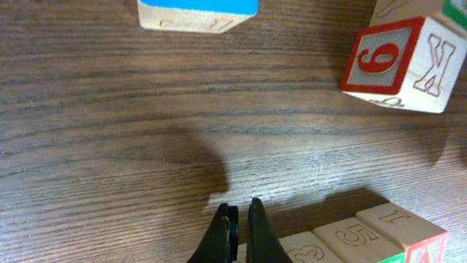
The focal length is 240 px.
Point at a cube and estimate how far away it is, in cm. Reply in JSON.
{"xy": [201, 15], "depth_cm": 6.3}
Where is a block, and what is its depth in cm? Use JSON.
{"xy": [407, 55], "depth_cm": 8.9}
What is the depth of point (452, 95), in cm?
14.7
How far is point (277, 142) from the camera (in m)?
0.111
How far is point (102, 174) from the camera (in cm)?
8.8
